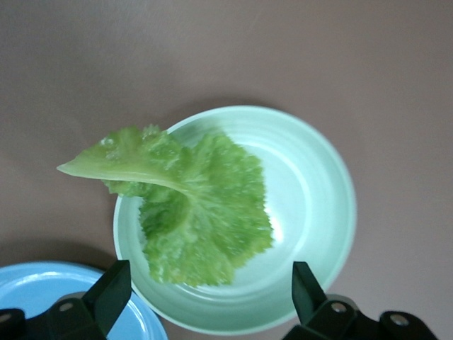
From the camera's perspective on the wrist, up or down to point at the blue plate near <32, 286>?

down

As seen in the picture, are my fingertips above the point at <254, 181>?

no

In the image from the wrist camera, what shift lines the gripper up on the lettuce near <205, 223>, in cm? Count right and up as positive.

-0.8, 1.6

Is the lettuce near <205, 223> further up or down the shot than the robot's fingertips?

up

